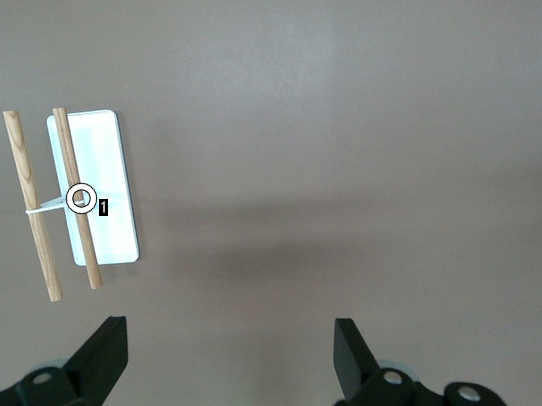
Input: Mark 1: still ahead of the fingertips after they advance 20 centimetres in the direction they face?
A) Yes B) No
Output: A
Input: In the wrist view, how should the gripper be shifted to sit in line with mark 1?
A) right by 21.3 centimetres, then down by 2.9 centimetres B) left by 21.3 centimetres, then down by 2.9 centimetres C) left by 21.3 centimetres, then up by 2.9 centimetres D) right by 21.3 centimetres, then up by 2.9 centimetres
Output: C
